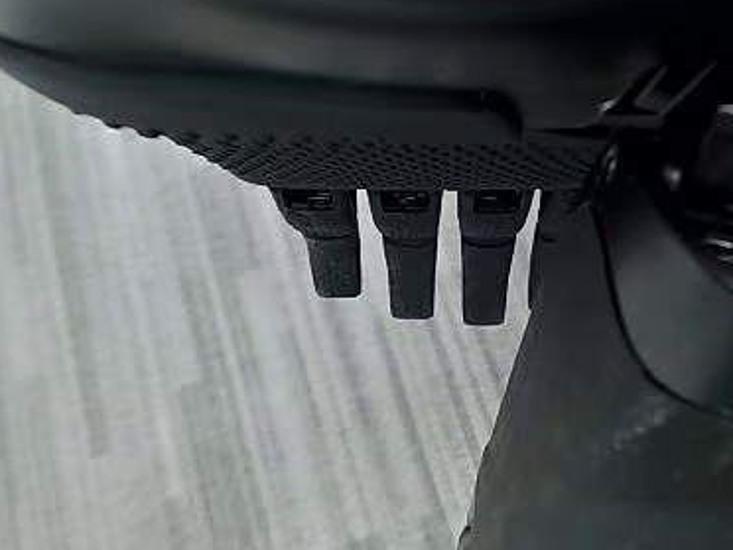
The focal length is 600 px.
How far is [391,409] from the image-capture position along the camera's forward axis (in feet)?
1.869

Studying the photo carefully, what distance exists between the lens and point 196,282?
2.163 feet

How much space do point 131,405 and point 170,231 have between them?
184 mm

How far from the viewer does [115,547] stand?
603 mm

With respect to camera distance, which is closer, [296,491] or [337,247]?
[337,247]

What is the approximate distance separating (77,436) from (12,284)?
190 millimetres

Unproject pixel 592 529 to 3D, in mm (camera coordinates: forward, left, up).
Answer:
(63, -25, -28)

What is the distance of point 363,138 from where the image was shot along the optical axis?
70 mm

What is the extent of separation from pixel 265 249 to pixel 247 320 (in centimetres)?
7.6

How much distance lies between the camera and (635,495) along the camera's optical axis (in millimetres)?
57

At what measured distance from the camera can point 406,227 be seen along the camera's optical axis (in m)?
0.137

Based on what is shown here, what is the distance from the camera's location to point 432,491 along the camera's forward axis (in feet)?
1.769

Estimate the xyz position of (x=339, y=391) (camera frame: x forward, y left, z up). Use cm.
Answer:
(58.7, 2.4, -11.3)

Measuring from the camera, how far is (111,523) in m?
0.611

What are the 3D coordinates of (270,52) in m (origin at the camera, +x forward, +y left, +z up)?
(0.055, 0.008, 0.019)

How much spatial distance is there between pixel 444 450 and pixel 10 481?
0.435 m

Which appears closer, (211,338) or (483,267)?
(483,267)

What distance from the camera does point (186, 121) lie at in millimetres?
67

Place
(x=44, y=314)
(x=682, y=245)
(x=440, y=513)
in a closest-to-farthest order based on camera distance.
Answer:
(x=682, y=245)
(x=440, y=513)
(x=44, y=314)

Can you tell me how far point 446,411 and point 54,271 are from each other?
1.487 feet

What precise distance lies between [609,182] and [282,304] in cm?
58.2

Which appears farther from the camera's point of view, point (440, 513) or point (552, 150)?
point (440, 513)

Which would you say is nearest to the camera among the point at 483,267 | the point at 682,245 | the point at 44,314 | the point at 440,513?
the point at 682,245
